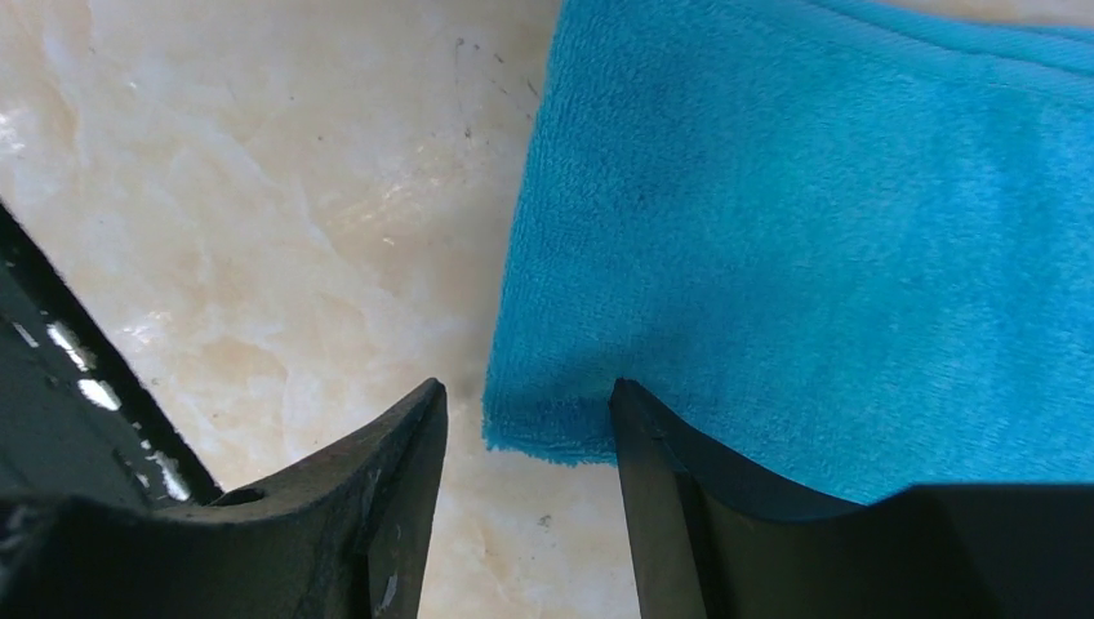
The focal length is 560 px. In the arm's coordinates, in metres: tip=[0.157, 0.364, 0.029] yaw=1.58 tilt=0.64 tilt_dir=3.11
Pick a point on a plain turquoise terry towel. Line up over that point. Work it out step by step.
Plain turquoise terry towel: pixel (803, 241)
Spot straight below the gripper: (532, 383)
Gap right in the image: about 0.069 m
Gap up in the image: about 0.040 m
Image right, in the arm's axes = (cos(yaw), sin(yaw)) = (cos(1.58), sin(1.58)) = (-0.009, 1.000)
Image up, in the arm's axes = (-sin(yaw), cos(yaw)) = (-1.000, -0.009)
Move = gap right * image right + gap up * image up = 0.069 * (-0.009, 1.000) + 0.040 * (-1.000, -0.009) = (-0.041, 0.069) m
New position = tip + move = (0.157, 0.364) + (-0.041, 0.069) = (0.116, 0.433) m
Distance to move = sqrt((-0.041)^2 + 0.069^2) = 0.080 m
Lined up before the move (within 0.02 m)? 0.080 >= 0.02, so no
